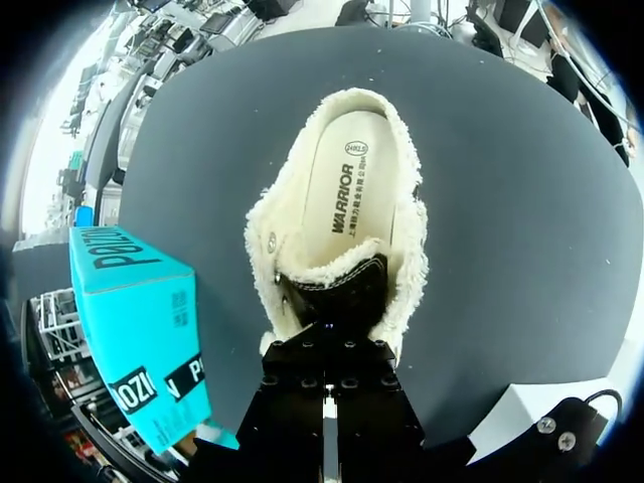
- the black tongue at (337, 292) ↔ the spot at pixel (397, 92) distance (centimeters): 18.9
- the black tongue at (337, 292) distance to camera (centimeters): 10.3
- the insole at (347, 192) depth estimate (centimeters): 14.9
